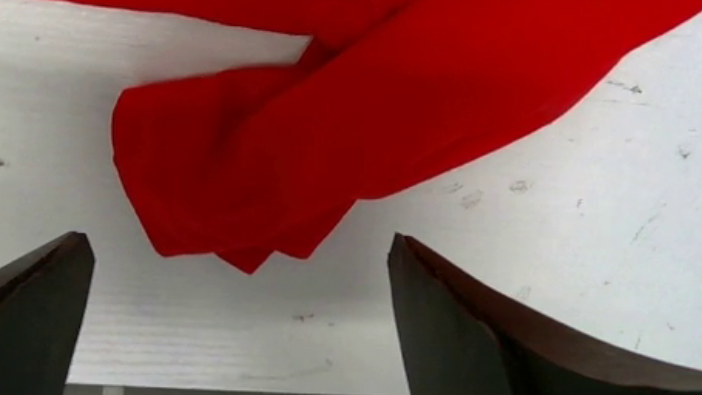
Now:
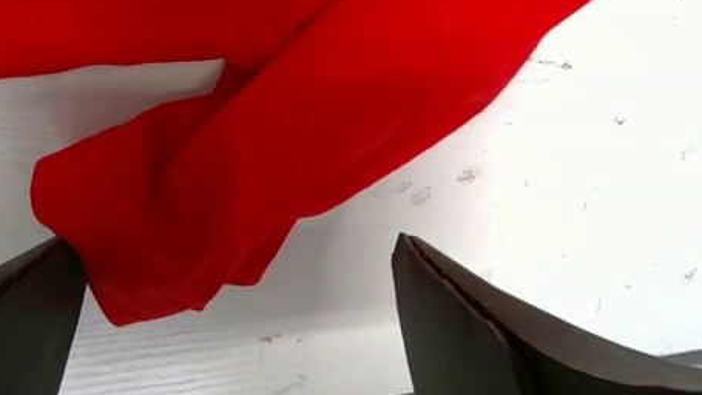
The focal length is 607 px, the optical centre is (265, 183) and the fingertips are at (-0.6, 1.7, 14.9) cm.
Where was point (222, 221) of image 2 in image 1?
[280, 188]
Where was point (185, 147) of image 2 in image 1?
[260, 112]
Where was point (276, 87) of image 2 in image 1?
[354, 68]
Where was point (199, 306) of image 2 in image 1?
[247, 268]
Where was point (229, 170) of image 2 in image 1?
[296, 140]
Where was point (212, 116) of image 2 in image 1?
[291, 86]
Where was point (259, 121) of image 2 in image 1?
[333, 98]
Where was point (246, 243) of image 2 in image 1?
[298, 214]
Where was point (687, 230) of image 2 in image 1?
out of view
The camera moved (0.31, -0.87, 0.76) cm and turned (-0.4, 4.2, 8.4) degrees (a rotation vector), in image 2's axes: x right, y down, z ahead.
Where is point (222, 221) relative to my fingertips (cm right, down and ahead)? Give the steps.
In image 1: (280, 188)
Lens distortion: small
Corrected for the turn = (280, 188) rotated by (0.4, -4.2, -8.4) degrees = (236, 185)
Disparity in y = 185 − 221 = -36 px
Pixels from centre = 185 − 183 = 2 px
Depth = (focal length × move down − pixels from centre × move ahead) / disparity = (607 × (-0.87) − 2 × 0.76) / (-36) = (-528.09 − 1.52) / (-36) = -529.61 / (-36) = 14.7 cm
Right of the camera = (x − centre x) × depth / focal length = (222 − 265) × 14.7 / 607 = -1.0 cm
Down from the camera = (y − centre y) × depth / focal length = (221 − 183) × 14.7 / 607 = 0.9 cm
Offset = (right, down, depth) − fingertips = (-1.0, 0.9, 14.7) − (-0.6, 1.7, 14.9) = (-0.4, -0.8, -0.2) cm
Between the fingers? yes
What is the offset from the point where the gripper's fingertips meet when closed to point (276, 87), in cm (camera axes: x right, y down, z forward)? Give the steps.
In image 1: (354, 68)
Lens distortion: small
Corrected for the turn = (354, 68) rotated by (0.4, -4.2, -8.4) degrees = (291, 56)
Disparity in y = 56 − 87 = -31 px
Pixels from centre = 56 − 183 = -127 px
Depth = (focal length × move down − pixels from centre × move ahead) / disparity = (607 × (-0.87) − (-127) × 0.76) / (-31) = (-528.09 − (-96.52)) / (-31) = -431.57 / (-31) = 13.9 cm
Right of the camera = (x − centre x) × depth / focal length = (276 − 265) × 13.9 / 607 = 0.3 cm
Down from the camera = (y − centre y) × depth / focal length = (87 − 183) × 13.9 / 607 = -2.2 cm
Offset = (right, down, depth) − fingertips = (0.3, -2.2, 13.9) − (-0.6, 1.7, 14.9) = (0.9, -3.9, -1.0) cm
Between the fingers? no
